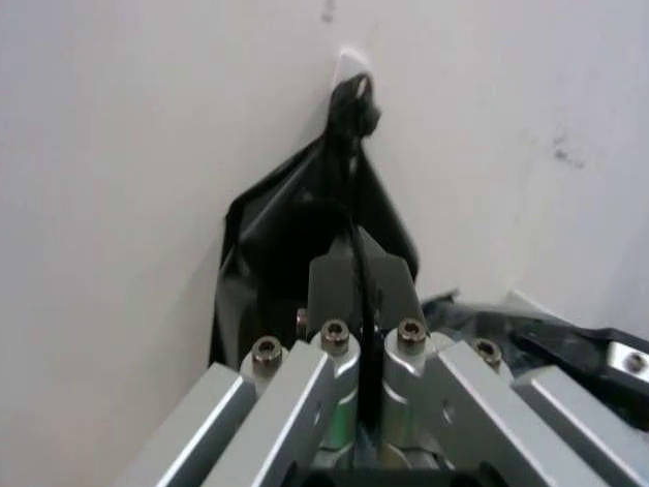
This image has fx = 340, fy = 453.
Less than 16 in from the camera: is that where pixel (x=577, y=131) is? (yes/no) No.
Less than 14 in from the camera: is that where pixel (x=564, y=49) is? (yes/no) No.
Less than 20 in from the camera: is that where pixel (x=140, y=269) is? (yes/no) Yes.
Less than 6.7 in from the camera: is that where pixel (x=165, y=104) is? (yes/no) No.
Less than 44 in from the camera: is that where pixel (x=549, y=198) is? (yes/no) Yes.
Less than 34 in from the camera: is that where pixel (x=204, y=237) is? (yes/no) Yes.
